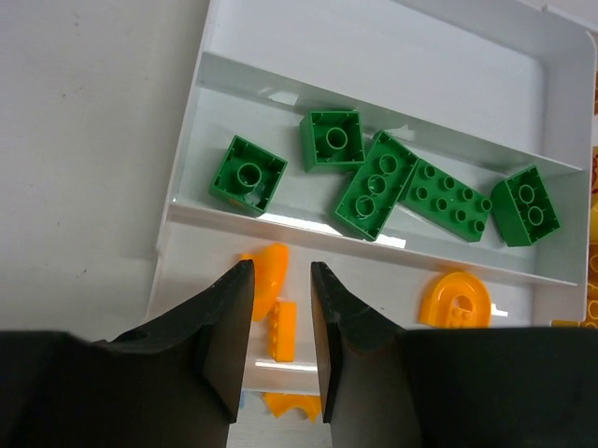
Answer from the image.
Straight-line range from the fingertips to the white tray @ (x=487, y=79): 23.4 centimeters.
